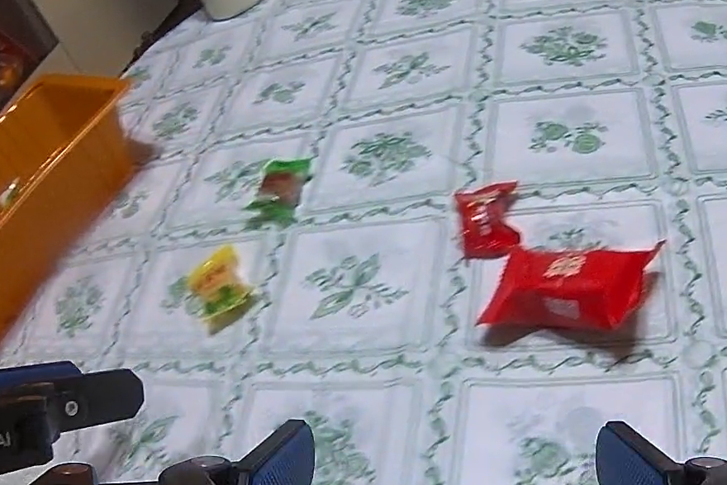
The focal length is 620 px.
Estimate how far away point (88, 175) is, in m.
0.372
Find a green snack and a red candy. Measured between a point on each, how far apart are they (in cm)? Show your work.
Green snack: pixel (275, 202), depth ≈ 32.4 cm
Red candy: pixel (578, 288), depth ≈ 21.9 cm
Difference across the image ≈ 14.9 cm
Depth difference = 32.4 − 21.9 = 10.5 cm
Total distance = √(difference across the image² + depth difference²) = √(14.9² + 10.5²) = 18.2 cm
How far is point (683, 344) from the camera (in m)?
0.226
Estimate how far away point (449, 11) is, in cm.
41.7
